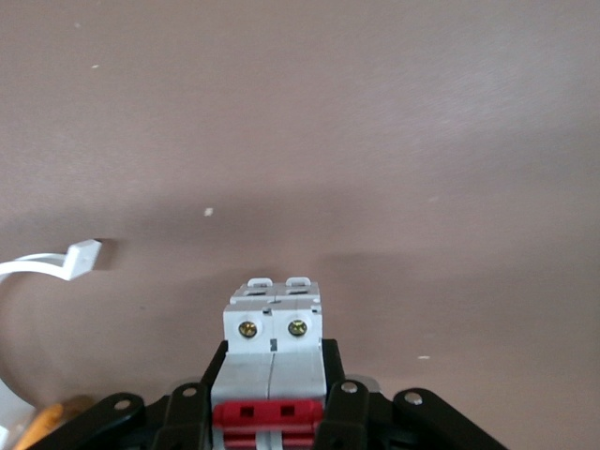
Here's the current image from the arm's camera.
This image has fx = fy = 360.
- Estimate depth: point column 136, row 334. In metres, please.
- approx. 0.230 m
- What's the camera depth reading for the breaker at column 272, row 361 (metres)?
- approx. 0.130 m
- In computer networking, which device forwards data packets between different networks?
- A router
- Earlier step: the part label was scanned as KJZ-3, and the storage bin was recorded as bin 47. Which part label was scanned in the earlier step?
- The part label scanned in the earlier step was KJZ-3.
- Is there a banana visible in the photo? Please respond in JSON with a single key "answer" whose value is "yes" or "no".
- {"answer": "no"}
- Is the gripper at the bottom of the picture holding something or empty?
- Holding something
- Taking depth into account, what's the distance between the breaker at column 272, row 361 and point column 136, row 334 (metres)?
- approx. 0.140 m
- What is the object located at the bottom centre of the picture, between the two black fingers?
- A circuit breaker
